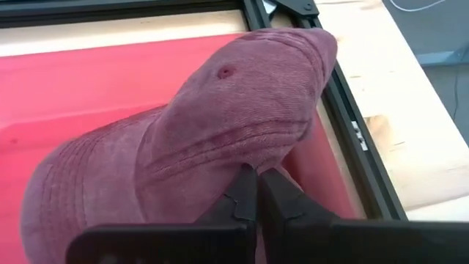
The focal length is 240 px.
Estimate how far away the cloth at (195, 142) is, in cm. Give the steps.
Real size ≈ 18.9 cm
Edges: (24, 246), (335, 57)
Size in pixels = sqrt((335 - 24)^2 + (246 - 57)^2) = 364 px
Depth = focal length * real size / size in pixels = 240 * 18.9 / 364 = 12.5 cm
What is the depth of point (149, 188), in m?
0.11
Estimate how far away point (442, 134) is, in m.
0.24
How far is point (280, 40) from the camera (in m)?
0.12
